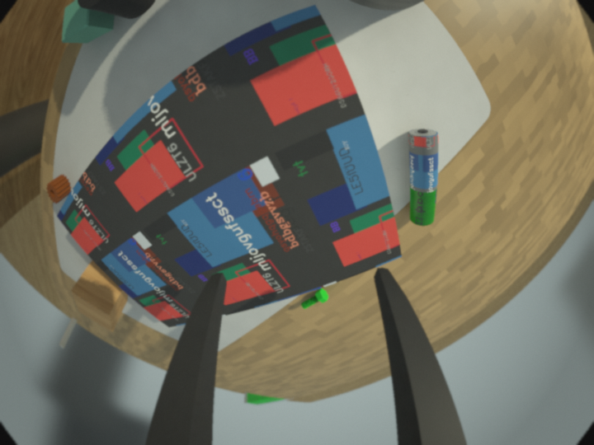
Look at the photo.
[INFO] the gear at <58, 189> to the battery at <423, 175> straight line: 30cm.
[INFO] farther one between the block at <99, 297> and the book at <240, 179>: The block.
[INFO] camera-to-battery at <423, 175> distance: 13cm.
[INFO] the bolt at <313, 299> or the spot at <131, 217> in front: The spot at <131, 217>.
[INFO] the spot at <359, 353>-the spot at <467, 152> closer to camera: The spot at <467, 152>.
